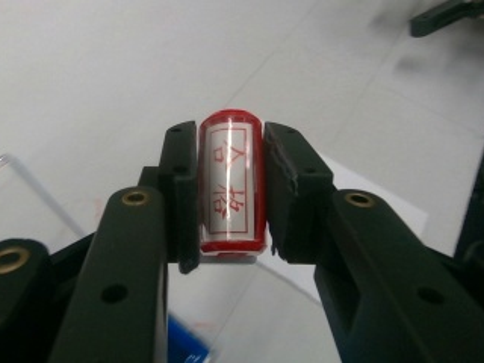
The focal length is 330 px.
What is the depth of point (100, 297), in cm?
5.3
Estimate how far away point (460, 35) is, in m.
0.352
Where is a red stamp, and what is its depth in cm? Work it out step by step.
Location: (232, 183)
Edges: (229, 109), (233, 253)
Apparent size = √((233 - 229)² + (253 - 109)²) = 144 px
Real size ≈ 4.7 cm
Distance = focal length · real size / apparent size = 330 · 4.7 / 144 = 10.8 cm
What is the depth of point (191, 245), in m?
0.090
